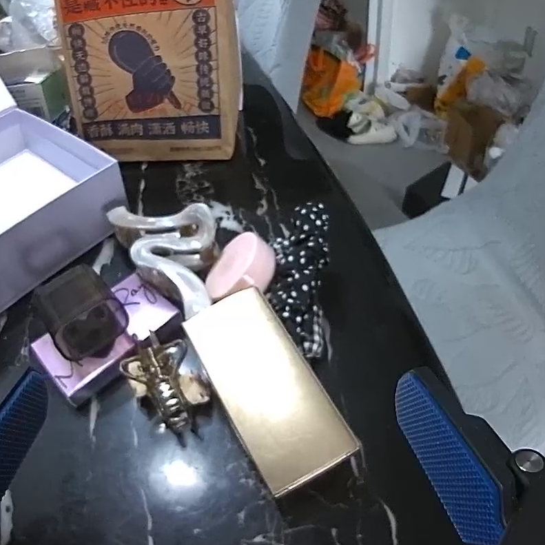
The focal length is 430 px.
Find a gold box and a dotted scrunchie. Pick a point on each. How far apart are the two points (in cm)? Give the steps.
Gold box: pixel (280, 402), depth ≈ 18.5 cm
Dotted scrunchie: pixel (304, 271), depth ≈ 24.8 cm
Difference across the image ≈ 6.1 cm
Depth difference = 24.8 - 18.5 = 6.3 cm
Total distance = sqrt(difference across the image^2 + depth difference^2) = sqrt(6.1^2 + 6.3^2) = 8.8 cm
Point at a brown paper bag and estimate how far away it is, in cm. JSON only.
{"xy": [149, 43], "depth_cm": 34.1}
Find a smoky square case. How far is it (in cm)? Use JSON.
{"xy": [83, 319], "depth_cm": 22.0}
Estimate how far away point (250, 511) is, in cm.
18.4
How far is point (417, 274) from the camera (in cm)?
63.2
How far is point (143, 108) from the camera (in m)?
0.380
